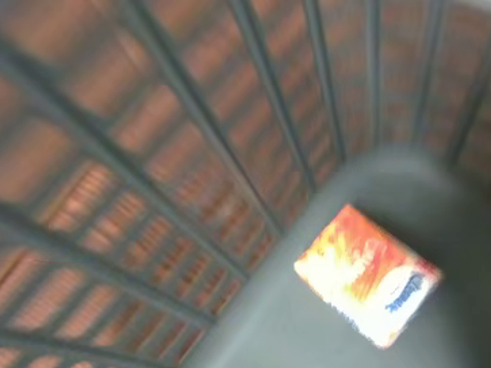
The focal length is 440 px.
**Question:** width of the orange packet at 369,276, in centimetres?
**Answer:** 7.3

